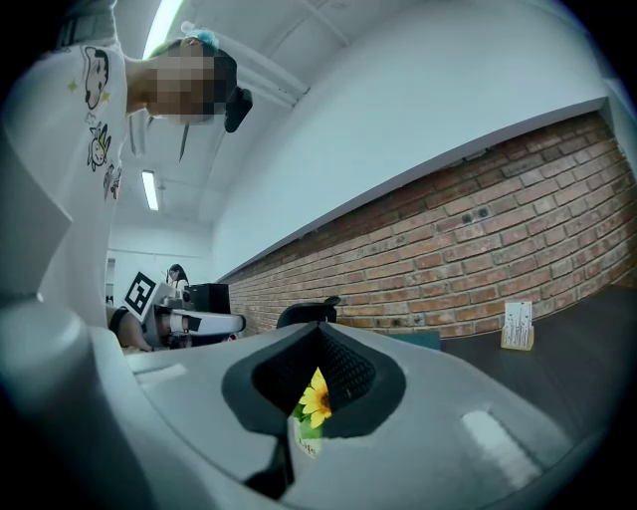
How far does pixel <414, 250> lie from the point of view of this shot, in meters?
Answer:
0.568 meters
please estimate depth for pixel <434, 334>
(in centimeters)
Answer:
40.4 centimeters
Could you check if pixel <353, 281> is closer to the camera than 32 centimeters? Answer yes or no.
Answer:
no
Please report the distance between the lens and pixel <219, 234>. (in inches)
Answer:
104.8 inches
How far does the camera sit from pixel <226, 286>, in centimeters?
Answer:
171.5 centimeters
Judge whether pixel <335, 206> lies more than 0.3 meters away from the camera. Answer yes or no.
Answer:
yes
